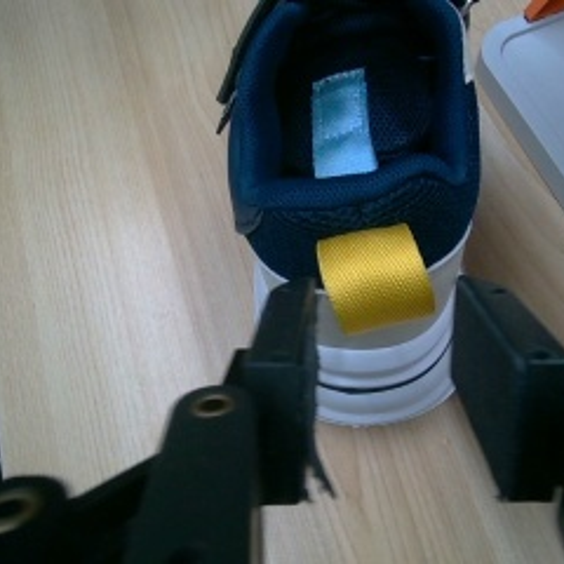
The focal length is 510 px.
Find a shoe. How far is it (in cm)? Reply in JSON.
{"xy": [348, 88], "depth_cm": 13.1}
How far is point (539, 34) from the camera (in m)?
0.24
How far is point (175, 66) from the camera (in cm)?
25.8
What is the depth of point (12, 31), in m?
0.27
